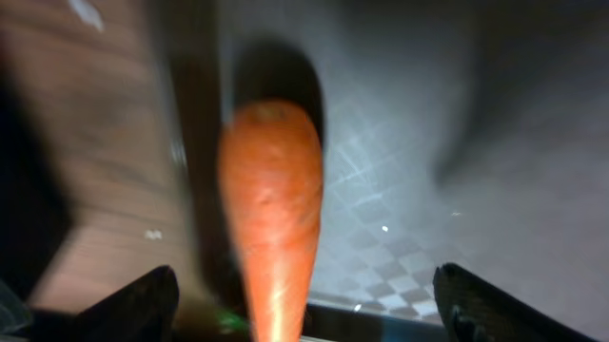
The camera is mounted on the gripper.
Report the depth value at the point at (335, 313).
Answer: 16.2 centimeters.
Which sits closer to the camera, the point at (35, 285) or the point at (397, 146), in this frame?
Answer: The point at (397, 146).
Along the viewing direction, how far away is the point at (326, 194)?
Answer: 11.0 centimeters.
